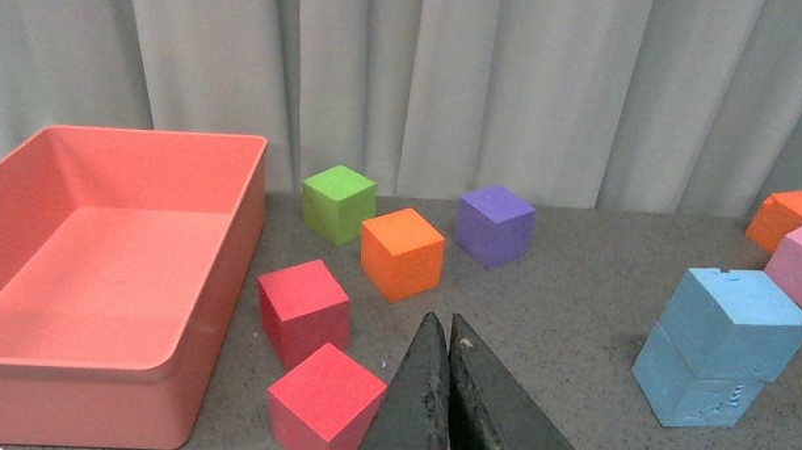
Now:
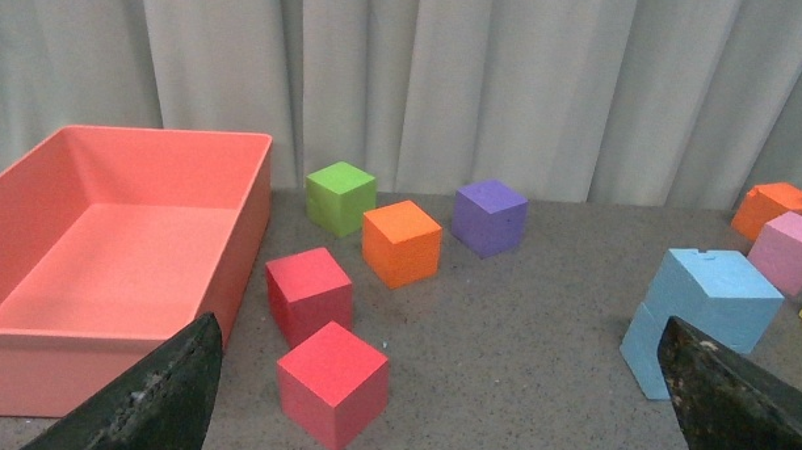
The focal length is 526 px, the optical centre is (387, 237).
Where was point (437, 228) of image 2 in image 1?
[440, 239]
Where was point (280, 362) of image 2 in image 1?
[271, 390]
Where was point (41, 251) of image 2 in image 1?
[22, 259]
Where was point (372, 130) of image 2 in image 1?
[372, 132]
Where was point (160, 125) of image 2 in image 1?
[150, 125]
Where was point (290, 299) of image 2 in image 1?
[283, 318]
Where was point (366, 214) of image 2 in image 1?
[365, 223]
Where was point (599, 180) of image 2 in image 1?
[608, 185]
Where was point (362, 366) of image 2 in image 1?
[359, 395]
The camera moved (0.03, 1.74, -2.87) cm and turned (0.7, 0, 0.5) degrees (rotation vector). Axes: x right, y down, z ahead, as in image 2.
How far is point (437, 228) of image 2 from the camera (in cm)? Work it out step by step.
Match in image 1: (440, 239)
Lens distortion: small
Without the rotation = (440, 239) rotated by (-0.7, 0, -0.5) degrees = (440, 245)
Parallax in y = 245 − 228 = 17 px
Pixels from centre = 245 − 237 = 8 px
Depth = (focal length × move down − pixels from centre × move ahead) ÷ parallax = (526 × 1.74 − 8 × (-2.87)) ÷ 17 = (915.24 − (-22.96)) ÷ 17 = 938.2 ÷ 17 = 55.2 cm
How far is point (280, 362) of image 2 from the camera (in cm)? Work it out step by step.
Match in image 1: (271, 390)
Lens distortion: small
Without the rotation = (271, 390) rotated by (-0.7, 0, -0.5) degrees = (272, 398)
Parallax in y = 398 − 362 = 36 px
Pixels from centre = 398 − 237 = 161 px
Depth = (focal length × move down − pixels from centre × move ahead) ÷ parallax = (526 × 1.74 − 161 × (-2.87)) ÷ 36 = (915.24 − (-462.07)) ÷ 36 = 1377.31 ÷ 36 = 38.3 cm
